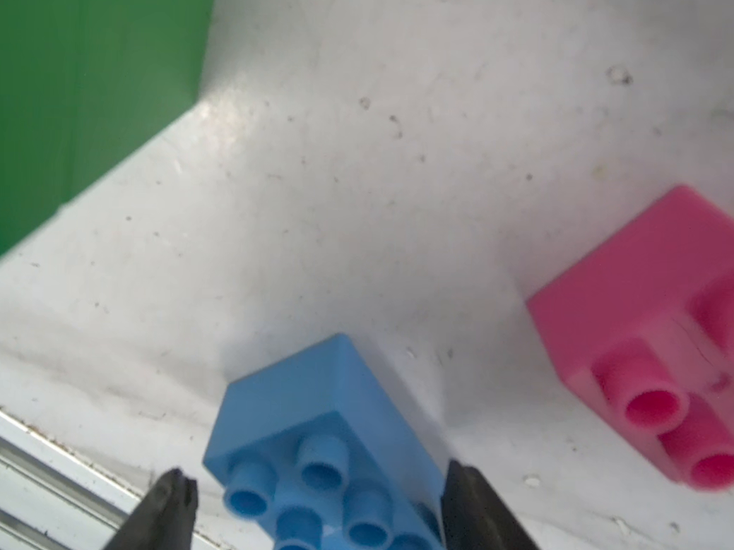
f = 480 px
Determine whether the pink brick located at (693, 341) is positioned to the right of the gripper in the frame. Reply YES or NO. YES
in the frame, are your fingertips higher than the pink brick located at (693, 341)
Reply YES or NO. NO
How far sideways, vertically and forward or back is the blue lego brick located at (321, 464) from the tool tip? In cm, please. 0.0 to the left, 1.2 up and 0.3 back
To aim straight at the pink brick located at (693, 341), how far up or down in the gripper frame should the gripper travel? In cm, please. 4.4 up
